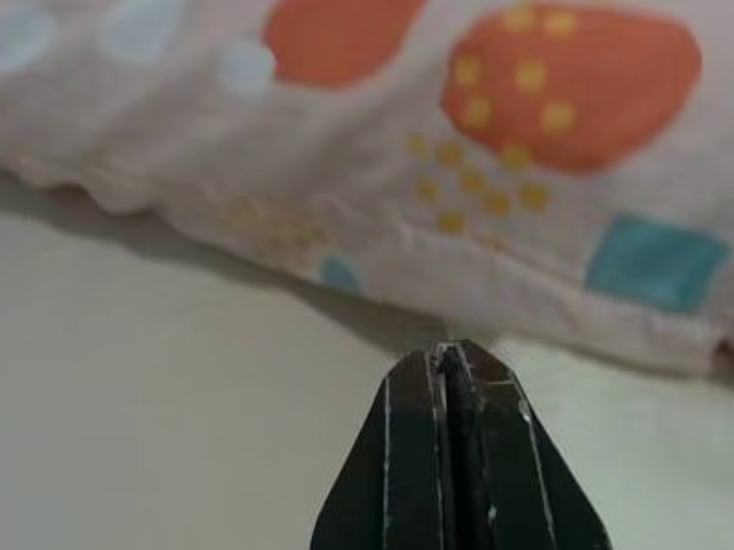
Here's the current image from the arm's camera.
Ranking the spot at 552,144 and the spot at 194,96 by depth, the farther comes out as the spot at 194,96.
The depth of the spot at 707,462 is 21.7cm.
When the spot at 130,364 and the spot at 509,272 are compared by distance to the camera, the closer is the spot at 509,272.
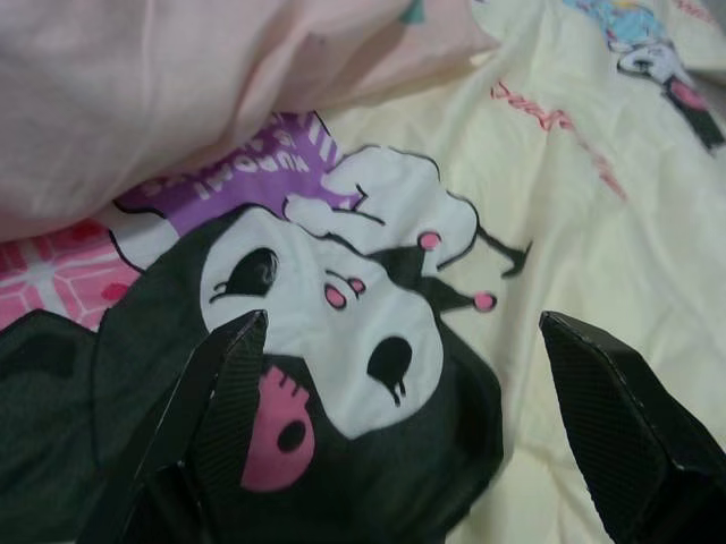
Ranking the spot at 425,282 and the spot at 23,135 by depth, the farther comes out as the spot at 425,282.
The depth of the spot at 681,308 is 21.8cm.
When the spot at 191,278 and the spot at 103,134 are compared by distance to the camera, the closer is the spot at 103,134.
